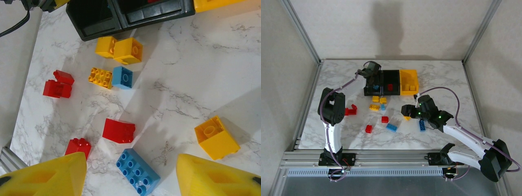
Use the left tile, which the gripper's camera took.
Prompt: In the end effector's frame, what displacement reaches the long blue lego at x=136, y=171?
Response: right: 0.007 m, down: 0.114 m, forward: 0.092 m

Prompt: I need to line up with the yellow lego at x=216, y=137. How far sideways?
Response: right: 0.088 m

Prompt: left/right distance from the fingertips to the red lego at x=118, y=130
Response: left: 0.020 m

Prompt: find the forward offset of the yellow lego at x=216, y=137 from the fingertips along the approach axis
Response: 0.065 m

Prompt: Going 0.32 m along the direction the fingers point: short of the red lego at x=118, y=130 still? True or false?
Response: false

